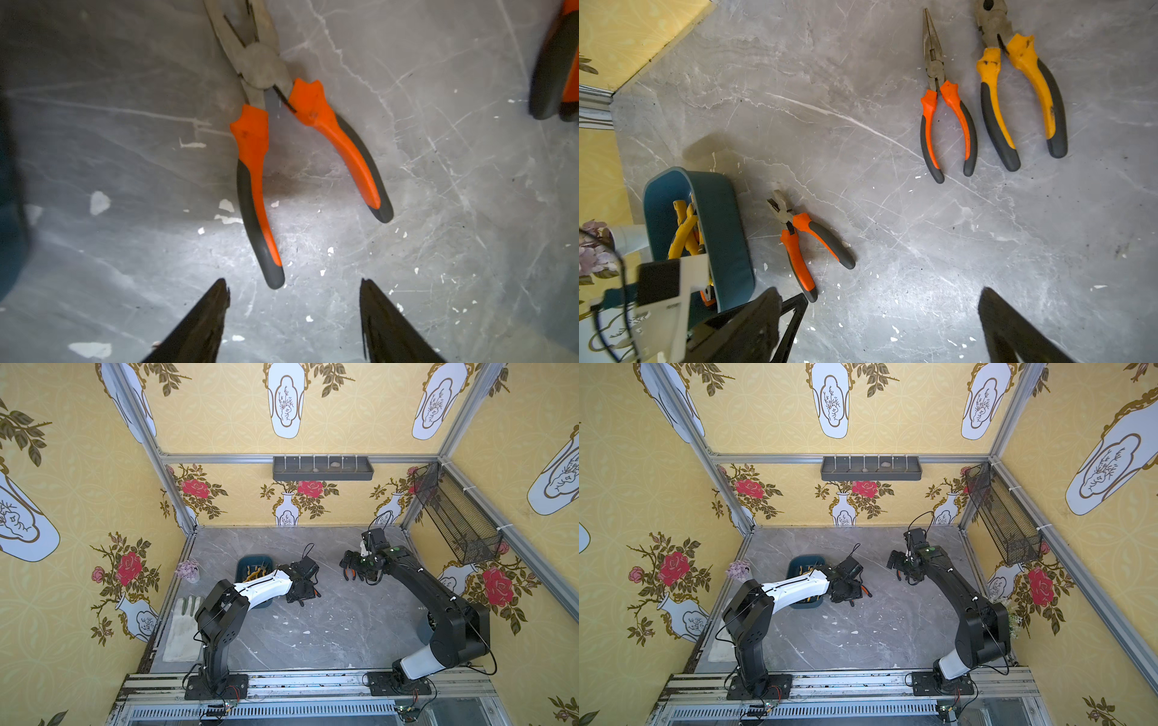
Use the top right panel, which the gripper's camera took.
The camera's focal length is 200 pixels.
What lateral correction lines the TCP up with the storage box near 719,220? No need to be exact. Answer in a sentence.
My estimate is 25 cm left.
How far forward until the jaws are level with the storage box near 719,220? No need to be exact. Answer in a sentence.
The storage box near 719,220 is 20 cm ahead.
